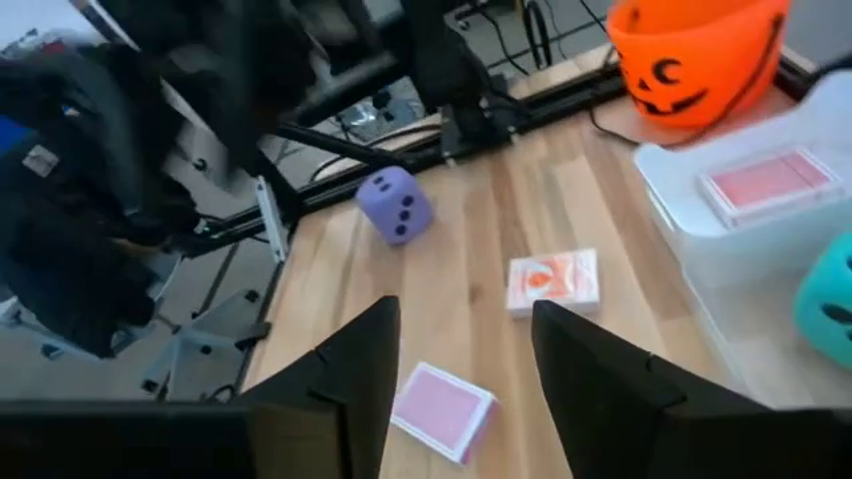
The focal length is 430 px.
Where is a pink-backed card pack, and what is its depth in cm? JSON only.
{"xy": [442, 406], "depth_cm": 40.2}
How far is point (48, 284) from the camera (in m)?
1.292
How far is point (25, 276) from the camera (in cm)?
126.0
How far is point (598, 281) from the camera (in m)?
0.441
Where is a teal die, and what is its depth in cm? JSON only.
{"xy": [823, 297], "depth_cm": 27.6}
